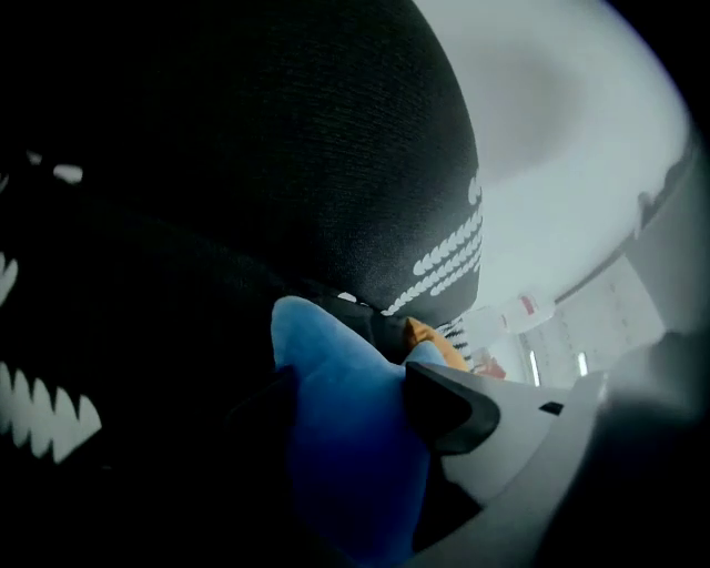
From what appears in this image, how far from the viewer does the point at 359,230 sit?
17.1 cm

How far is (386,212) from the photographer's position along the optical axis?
16.4 cm

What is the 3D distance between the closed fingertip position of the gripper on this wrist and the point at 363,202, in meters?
0.136

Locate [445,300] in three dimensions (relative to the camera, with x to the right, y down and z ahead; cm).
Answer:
(27.8, 4.3, 44.6)

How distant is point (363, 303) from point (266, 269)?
0.581 feet

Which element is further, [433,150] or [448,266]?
[448,266]

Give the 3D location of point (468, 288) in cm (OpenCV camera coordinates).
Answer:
(37.7, 1.1, 46.6)

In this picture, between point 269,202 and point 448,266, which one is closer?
point 269,202

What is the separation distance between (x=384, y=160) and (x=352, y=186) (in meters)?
0.036

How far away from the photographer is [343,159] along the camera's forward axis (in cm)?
11.2

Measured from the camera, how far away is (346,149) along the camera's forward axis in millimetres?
107

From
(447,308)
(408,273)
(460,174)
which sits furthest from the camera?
(447,308)

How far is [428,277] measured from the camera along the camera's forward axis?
303mm

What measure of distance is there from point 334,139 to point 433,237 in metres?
0.182

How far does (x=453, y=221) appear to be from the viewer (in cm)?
20.8

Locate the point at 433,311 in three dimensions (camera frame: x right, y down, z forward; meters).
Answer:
(0.255, 0.079, 0.476)

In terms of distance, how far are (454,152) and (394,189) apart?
0.269 feet

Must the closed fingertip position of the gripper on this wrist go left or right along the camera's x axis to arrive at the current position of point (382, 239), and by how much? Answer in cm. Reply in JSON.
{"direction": "right", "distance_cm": 3.0}

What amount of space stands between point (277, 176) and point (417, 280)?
0.884 feet

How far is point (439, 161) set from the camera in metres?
0.134

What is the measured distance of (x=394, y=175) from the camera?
134 millimetres

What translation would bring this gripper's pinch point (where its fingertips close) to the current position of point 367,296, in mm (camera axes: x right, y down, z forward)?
(23, -34, 170)

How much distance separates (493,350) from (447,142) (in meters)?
1.600

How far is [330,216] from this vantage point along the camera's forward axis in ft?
0.487

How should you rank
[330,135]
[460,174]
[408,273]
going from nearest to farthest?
1. [330,135]
2. [460,174]
3. [408,273]

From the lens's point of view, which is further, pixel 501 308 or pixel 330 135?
pixel 501 308

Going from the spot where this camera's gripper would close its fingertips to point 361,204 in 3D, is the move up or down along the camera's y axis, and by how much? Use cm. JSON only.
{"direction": "up", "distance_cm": 12.9}
